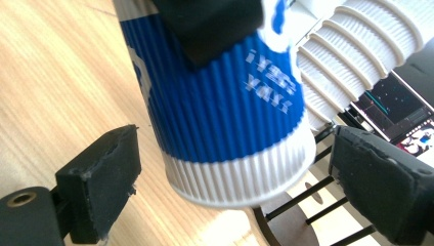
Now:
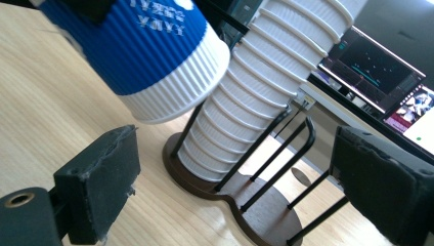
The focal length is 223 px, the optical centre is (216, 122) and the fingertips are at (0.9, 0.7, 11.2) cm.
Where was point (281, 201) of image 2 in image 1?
[301, 216]
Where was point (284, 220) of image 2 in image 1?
[303, 234]
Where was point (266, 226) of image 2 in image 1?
[287, 236]
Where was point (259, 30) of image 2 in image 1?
[324, 42]
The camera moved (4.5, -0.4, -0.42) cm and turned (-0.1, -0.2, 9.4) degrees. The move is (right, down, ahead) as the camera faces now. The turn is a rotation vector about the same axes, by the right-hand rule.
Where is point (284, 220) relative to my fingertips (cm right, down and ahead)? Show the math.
In image 1: (303, 234)
Lens distortion: small
With the camera's turn undone = (303, 234) rotated by (0.1, 0.2, -9.4) degrees = (321, 218)
Parallax in x = 321 − 284 = 37 px
Pixels from centre = 321 − 216 = 105 px
Depth = (focal length × move right − pixels from centre × move ahead) / parallax = (223 × 4.5 − 105 × (-0.42)) / 37 = (1003.5 − (-44.1)) / 37 = 1047.6 / 37 = 28.3 cm
Right of the camera = (x − centre x) × depth / focal length = (284 − 216) × 28.3 / 223 = 8.6 cm
Down from the camera = (y − centre y) × depth / focal length = (220 − 122) × 28.3 / 223 = 12.4 cm
Offset = (right, down, depth) − fingertips = (8.6, 12.4, 28.3) − (0.9, 0.7, 11.2) = (7.7, 11.7, 17.1) cm
Between the fingers? no
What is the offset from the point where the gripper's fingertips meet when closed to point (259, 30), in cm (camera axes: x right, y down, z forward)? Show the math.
In image 1: (324, 42)
Lens distortion: small
With the camera's turn undone = (324, 42) rotated by (0.1, 0.2, -9.4) degrees = (310, 25)
Parallax in x = 310 − 259 = 51 px
Pixels from centre = 310 − 216 = 94 px
Depth = (focal length × move right − pixels from centre × move ahead) / parallax = (223 × 4.5 − 94 × (-0.42)) / 51 = (1003.5 − (-39.48)) / 51 = 1042.98 / 51 = 20.5 cm
Right of the camera = (x − centre x) × depth / focal length = (259 − 216) × 20.5 / 223 = 4.0 cm
Down from the camera = (y − centre y) × depth / focal length = (30 − 122) × 20.5 / 223 = -8.5 cm
Offset = (right, down, depth) − fingertips = (4.0, -8.5, 20.5) − (0.9, 0.7, 11.2) = (3.1, -9.2, 9.3) cm
Between the fingers? no
